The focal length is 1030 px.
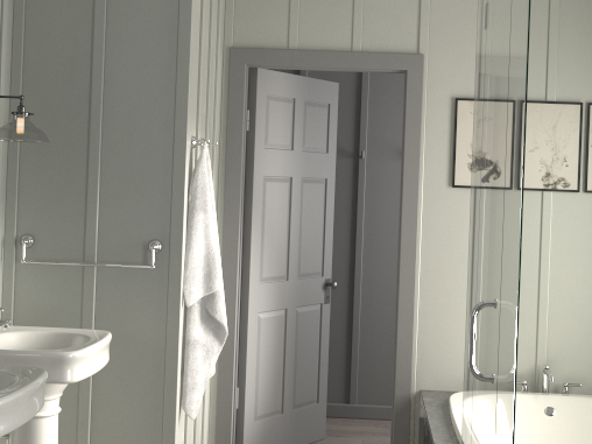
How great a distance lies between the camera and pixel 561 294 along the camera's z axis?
243 centimetres

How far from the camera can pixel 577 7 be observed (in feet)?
7.87

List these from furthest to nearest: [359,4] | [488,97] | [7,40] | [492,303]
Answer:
[359,4] > [7,40] > [488,97] > [492,303]

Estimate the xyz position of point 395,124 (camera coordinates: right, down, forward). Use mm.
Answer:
(643, -631, 6599)

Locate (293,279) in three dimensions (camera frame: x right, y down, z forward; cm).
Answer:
(-2, 32, 576)

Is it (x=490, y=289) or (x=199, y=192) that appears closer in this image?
(x=490, y=289)

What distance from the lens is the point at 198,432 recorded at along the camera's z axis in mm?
5091

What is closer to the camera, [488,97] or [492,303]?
[492,303]

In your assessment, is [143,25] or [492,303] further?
[143,25]

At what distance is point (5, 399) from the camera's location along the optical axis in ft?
9.47

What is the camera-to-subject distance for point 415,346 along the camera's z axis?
5.33 metres

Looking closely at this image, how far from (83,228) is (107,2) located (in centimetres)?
96

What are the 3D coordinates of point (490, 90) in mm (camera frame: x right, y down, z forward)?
(599, -406, 3143)

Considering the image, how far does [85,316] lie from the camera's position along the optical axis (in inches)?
173

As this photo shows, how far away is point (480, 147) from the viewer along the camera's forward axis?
335 cm

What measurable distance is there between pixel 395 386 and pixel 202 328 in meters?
1.27

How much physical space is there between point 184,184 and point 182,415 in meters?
1.04

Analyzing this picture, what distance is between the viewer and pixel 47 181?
4396mm

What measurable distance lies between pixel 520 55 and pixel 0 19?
2.49 metres

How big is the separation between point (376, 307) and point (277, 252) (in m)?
1.26

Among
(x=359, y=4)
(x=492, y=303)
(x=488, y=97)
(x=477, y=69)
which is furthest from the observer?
(x=359, y=4)

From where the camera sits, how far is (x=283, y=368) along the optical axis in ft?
18.9

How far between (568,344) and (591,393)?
0.42 ft
